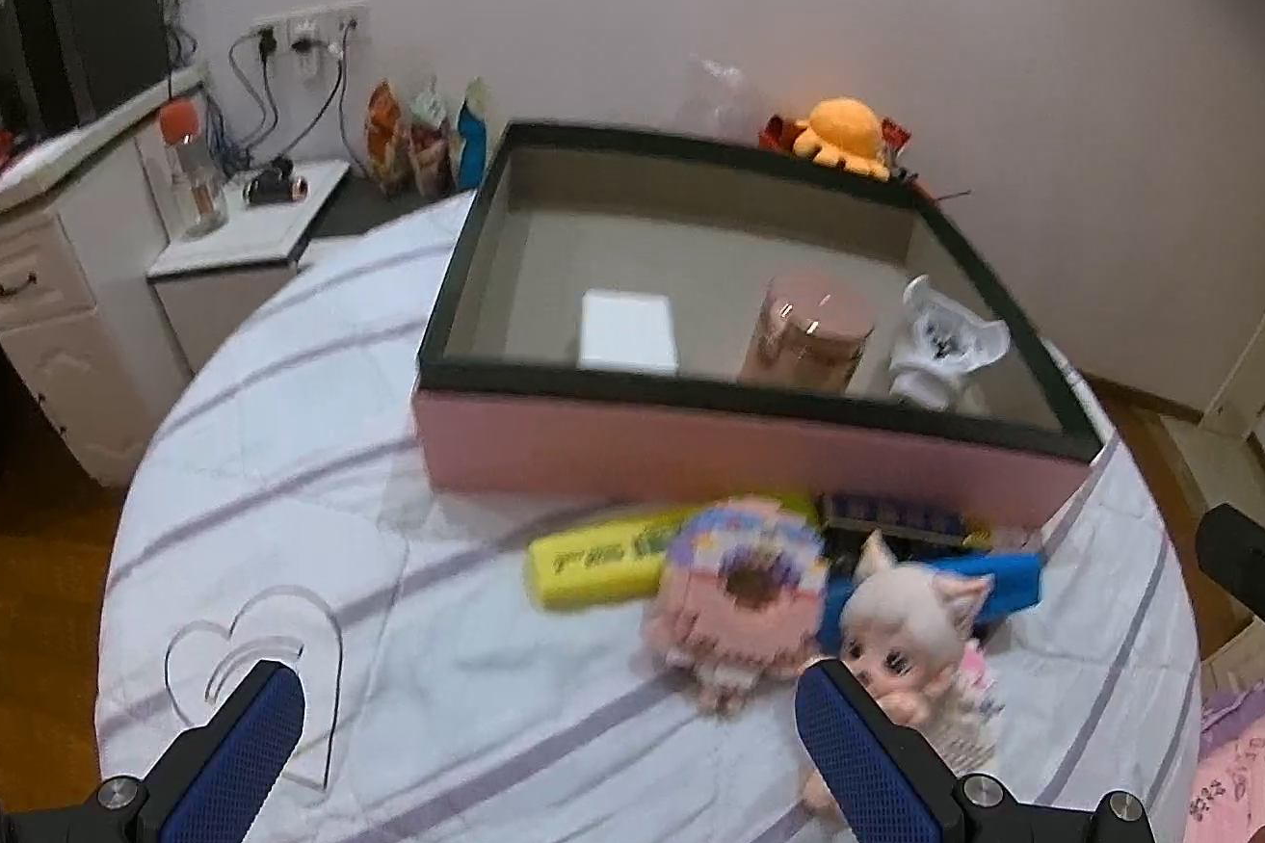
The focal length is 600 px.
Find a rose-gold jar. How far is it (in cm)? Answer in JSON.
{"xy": [812, 327], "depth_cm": 19.8}
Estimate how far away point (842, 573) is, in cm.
19.1
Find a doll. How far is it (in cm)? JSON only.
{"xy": [909, 618], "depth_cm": 13.6}
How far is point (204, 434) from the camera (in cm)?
22.9
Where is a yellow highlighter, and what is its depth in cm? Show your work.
Pixel: (615, 561)
Edges: (610, 521), (625, 599)
Size in the image = √((625 − 610)² + (599 − 521)²) = 79 px
Real size ≈ 2.6 cm
Distance = focal length × real size ÷ size in the image = 600 × 2.6 ÷ 79 = 19.7 cm
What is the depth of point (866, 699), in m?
0.089
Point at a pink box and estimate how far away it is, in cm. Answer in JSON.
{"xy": [577, 209], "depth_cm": 34.6}
